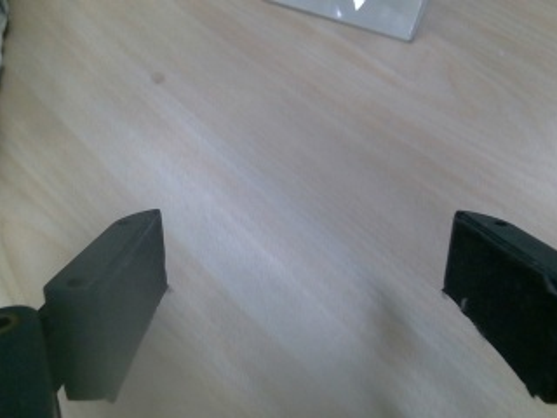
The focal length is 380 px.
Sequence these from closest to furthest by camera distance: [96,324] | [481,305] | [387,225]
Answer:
1. [96,324]
2. [481,305]
3. [387,225]

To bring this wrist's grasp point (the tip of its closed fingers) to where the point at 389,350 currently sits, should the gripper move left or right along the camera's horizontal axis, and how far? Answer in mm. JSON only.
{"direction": "right", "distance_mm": 28}

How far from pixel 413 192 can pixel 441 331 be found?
51mm

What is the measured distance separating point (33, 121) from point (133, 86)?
42 mm

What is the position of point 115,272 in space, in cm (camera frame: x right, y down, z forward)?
(-2.8, 1.1, 6.5)

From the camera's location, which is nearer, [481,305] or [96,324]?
[96,324]

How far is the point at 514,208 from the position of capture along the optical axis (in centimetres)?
14.5

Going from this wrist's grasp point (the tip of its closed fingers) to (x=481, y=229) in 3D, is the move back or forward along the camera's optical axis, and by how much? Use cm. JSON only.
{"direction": "back", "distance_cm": 3.1}

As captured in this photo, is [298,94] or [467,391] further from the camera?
[298,94]

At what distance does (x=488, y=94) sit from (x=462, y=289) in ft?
0.400

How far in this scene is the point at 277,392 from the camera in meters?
0.111

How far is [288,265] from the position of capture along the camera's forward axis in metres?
0.129

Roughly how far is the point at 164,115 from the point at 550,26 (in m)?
0.199

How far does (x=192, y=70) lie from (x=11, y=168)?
83 millimetres

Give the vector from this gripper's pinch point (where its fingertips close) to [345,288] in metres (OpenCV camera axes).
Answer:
(0.016, 0.020, 0.014)

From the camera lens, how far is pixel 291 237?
0.134 m

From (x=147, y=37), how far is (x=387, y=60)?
4.47 inches

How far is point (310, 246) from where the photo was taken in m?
0.133

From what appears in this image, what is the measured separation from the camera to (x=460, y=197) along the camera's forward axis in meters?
0.146

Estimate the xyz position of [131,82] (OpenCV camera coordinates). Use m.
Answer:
(-0.064, -0.055, 0.163)

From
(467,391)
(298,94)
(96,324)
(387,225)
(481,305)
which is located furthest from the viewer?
(298,94)

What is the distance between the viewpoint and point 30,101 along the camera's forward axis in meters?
0.155

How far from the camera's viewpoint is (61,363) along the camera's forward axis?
61 millimetres

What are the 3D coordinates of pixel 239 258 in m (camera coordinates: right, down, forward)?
(-0.013, 0.017, 0.129)

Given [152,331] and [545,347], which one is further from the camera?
[152,331]

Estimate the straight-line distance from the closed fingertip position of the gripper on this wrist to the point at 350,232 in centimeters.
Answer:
3.1

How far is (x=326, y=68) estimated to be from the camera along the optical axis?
17.3 centimetres
